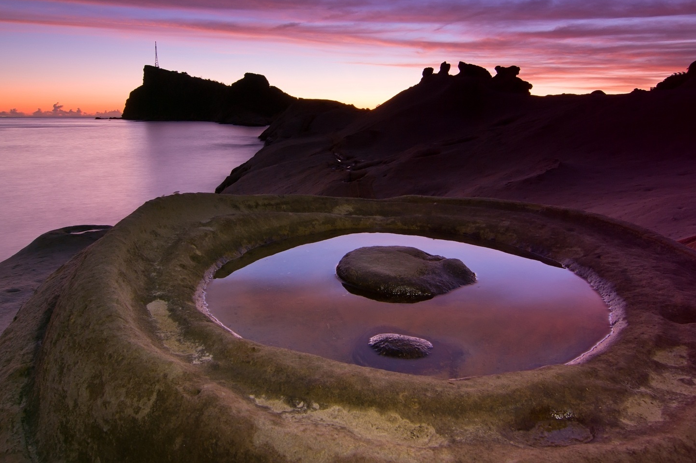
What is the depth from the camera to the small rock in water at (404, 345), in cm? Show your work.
Edge pixels: (368, 341), (430, 350)
Real size parallel to the image plane ≈ 32.6 cm
Apparent size = √((430 - 368)² + (350 - 341)²) = 63 px
Focal length ≈ 490 px
Distance from the camera = focal length · real size / apparent size = 490 · 32.6 / 63 = 253.6 cm
